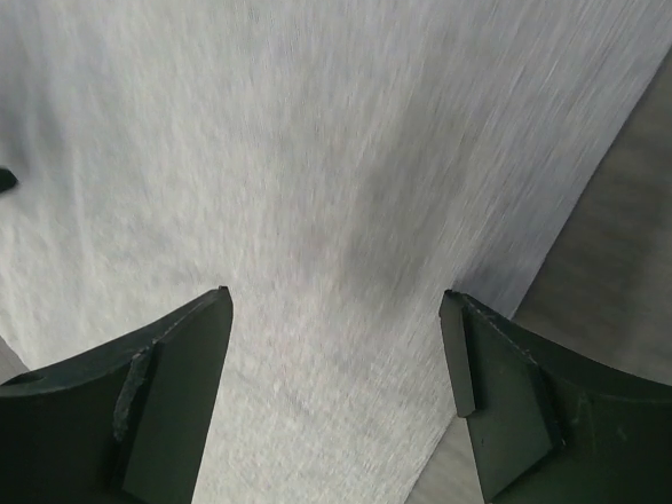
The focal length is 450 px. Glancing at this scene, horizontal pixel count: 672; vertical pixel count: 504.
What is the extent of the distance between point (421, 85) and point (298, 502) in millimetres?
189

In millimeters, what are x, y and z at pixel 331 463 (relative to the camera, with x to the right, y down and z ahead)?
(-2, 92, 195)

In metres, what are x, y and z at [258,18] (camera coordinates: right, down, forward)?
(-0.031, -0.093, 0.177)

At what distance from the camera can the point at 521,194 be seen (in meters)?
0.135

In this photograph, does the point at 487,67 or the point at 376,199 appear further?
the point at 376,199

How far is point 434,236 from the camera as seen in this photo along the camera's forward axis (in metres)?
0.152

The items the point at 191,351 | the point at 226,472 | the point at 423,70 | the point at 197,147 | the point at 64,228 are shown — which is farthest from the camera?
the point at 64,228

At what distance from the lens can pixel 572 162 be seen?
12.6cm

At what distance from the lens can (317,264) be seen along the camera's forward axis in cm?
18.1

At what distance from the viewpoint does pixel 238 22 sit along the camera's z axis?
0.183m

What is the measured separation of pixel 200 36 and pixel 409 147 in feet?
0.366

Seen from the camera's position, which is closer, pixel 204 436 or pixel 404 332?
pixel 204 436

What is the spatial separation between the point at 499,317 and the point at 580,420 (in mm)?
51

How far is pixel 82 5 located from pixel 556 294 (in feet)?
0.882

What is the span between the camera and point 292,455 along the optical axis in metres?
0.207

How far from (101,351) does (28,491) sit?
0.109 feet

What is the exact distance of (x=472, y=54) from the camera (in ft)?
0.445

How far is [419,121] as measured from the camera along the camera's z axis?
0.148 m

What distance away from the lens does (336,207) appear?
0.563 feet

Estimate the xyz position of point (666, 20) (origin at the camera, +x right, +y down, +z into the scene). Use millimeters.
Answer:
(83, -58, 109)

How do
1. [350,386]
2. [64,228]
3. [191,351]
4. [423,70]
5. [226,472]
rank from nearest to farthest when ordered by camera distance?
[191,351] → [423,70] → [350,386] → [226,472] → [64,228]

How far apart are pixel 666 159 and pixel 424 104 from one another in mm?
70

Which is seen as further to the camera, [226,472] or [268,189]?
[226,472]
